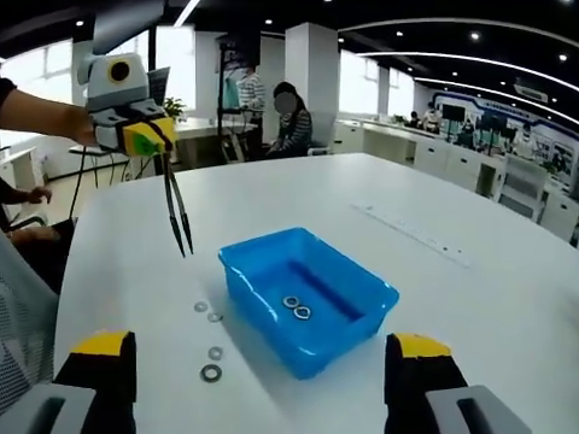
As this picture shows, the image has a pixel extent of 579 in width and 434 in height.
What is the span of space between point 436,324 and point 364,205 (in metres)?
0.360

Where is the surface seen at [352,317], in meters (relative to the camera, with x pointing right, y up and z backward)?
(0.072, -0.110, -0.260)

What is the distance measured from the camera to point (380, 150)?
3.192m

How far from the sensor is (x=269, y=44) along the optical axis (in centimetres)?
409.6

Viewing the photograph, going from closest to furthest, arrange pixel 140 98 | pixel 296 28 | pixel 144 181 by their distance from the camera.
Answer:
pixel 140 98 → pixel 144 181 → pixel 296 28

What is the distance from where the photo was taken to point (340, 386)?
184 millimetres

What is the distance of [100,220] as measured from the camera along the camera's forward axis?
0.426m

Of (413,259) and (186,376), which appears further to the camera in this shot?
(413,259)

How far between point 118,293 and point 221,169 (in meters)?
0.595

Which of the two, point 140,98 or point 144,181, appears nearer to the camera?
point 140,98

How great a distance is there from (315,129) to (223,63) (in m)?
1.103

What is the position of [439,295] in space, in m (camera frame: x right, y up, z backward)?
(0.210, -0.106, -0.296)

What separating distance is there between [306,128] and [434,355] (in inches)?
90.21

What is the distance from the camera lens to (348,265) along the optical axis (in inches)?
10.89

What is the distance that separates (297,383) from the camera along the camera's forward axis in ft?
0.611

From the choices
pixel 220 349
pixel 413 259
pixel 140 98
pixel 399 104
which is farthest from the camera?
pixel 399 104

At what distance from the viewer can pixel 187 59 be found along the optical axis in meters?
3.541

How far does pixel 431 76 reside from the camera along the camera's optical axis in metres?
5.198

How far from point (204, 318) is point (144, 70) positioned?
293 millimetres

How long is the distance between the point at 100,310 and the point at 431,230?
22.96 inches

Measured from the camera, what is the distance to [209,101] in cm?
404.2

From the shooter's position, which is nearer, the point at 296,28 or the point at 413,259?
the point at 413,259

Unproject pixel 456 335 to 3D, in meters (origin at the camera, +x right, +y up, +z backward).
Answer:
(0.202, -0.136, -0.229)
